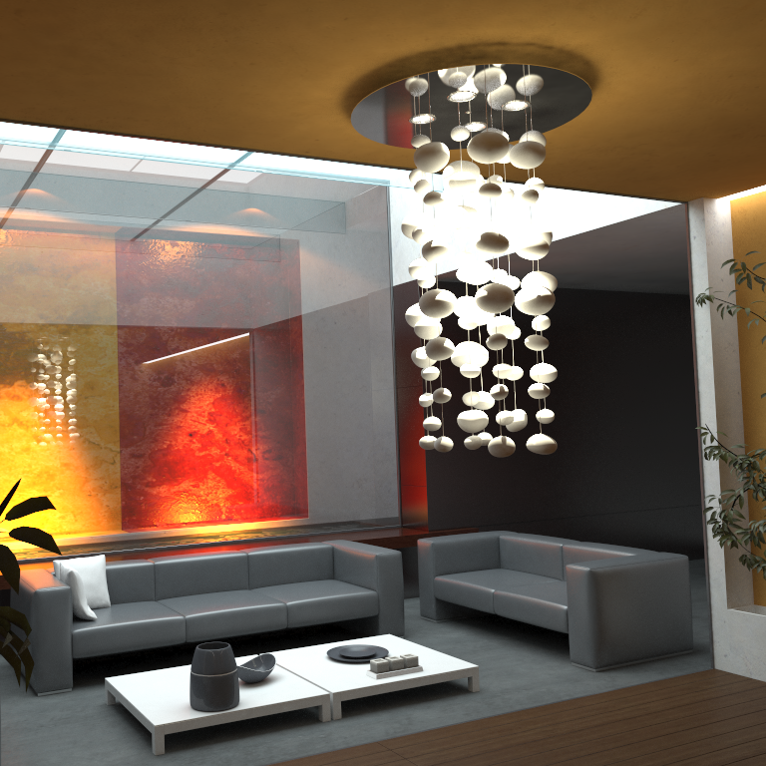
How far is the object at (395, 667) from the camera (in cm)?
522.7
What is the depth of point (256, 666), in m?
5.09
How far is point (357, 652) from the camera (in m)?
5.62
